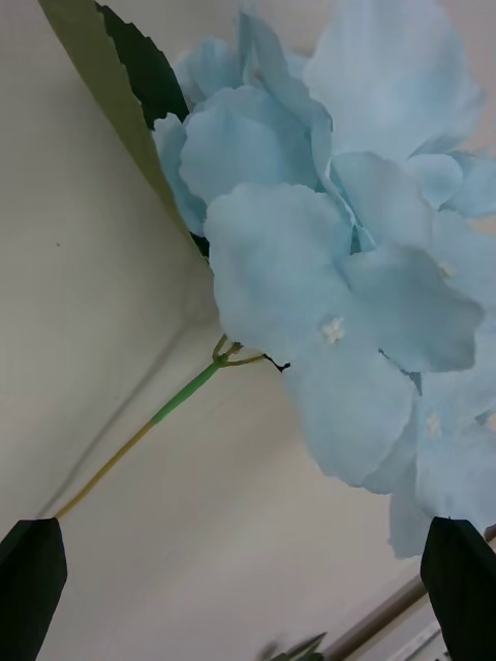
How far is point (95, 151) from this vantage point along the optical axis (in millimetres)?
131

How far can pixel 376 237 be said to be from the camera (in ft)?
0.271

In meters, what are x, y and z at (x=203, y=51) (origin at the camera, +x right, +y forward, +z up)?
(-0.013, 0.126, 0.088)

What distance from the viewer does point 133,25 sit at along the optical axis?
11.6 cm

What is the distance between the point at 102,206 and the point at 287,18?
0.088 meters

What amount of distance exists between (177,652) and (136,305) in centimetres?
31.8

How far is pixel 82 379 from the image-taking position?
17.0 centimetres

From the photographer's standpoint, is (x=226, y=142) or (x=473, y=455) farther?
(x=473, y=455)

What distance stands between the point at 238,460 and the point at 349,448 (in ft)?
0.526

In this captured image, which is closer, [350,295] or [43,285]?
[350,295]

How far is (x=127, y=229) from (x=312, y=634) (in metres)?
0.476

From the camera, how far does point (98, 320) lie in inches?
6.29

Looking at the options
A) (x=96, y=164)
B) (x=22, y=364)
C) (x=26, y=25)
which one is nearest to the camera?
(x=26, y=25)

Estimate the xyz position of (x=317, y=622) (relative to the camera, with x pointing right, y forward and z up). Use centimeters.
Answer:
(7.5, 41.9, -30.6)

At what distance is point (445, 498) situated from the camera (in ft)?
0.380

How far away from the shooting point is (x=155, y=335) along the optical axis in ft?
0.567

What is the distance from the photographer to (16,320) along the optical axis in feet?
0.482

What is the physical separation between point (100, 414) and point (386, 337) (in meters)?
0.140

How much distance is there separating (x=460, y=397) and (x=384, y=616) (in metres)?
0.516

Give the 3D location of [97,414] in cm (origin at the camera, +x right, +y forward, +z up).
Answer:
(-6.6, 18.1, -3.8)

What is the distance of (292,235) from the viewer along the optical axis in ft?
0.263

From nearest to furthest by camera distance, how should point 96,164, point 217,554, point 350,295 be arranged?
point 350,295 < point 96,164 < point 217,554

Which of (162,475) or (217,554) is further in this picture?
(217,554)
